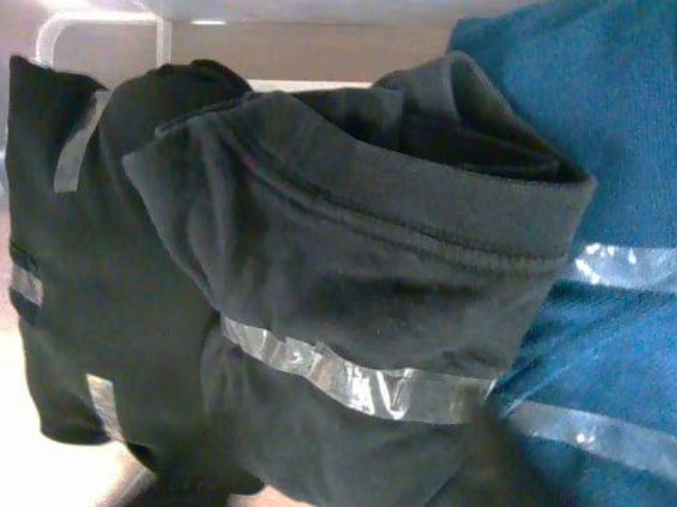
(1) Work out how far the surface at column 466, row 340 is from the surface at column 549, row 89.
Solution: 3.0in.
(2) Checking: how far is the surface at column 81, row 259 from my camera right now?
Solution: 7.1in.
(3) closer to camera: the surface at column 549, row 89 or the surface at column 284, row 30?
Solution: The surface at column 549, row 89.
